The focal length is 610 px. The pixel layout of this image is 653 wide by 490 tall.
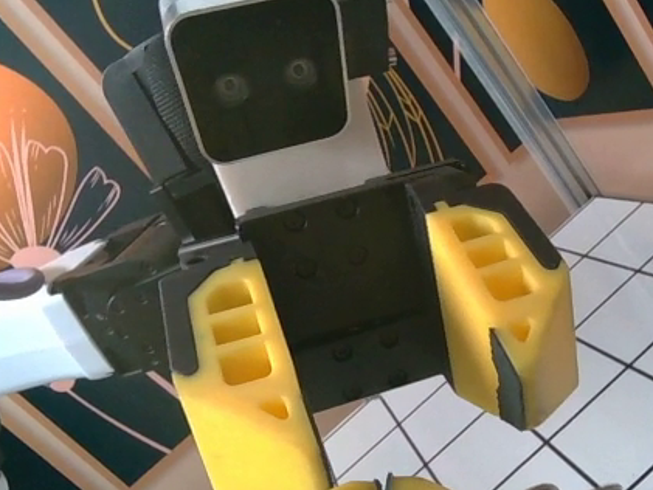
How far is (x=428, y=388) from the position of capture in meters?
0.726

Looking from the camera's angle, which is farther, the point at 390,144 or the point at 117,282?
the point at 390,144

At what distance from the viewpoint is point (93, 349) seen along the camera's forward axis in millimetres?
293

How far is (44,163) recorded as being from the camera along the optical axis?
762 mm

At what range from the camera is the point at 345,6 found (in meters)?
0.160

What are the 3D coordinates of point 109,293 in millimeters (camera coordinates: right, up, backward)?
(-95, -22, -277)

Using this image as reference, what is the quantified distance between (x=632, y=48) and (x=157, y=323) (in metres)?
0.548

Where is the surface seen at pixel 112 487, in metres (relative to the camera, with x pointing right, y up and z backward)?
(-0.289, -0.328, -0.827)

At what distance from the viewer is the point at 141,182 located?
786mm

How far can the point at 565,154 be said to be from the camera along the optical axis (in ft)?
2.756

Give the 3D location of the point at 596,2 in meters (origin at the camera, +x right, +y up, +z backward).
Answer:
(0.265, 0.238, -0.597)

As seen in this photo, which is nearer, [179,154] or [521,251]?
[521,251]

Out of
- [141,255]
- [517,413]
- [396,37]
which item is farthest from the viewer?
[396,37]

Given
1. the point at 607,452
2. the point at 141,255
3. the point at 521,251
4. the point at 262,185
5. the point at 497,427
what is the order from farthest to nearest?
1. the point at 497,427
2. the point at 607,452
3. the point at 141,255
4. the point at 262,185
5. the point at 521,251

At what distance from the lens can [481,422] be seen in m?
0.601

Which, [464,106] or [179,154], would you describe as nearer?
[179,154]

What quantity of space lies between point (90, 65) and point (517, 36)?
517 mm

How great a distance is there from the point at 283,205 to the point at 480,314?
73 mm

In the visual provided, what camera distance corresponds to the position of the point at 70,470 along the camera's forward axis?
2.670ft

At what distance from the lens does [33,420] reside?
2.614ft

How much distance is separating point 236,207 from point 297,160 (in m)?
0.024

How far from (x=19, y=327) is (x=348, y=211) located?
0.660 ft

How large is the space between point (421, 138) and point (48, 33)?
467mm
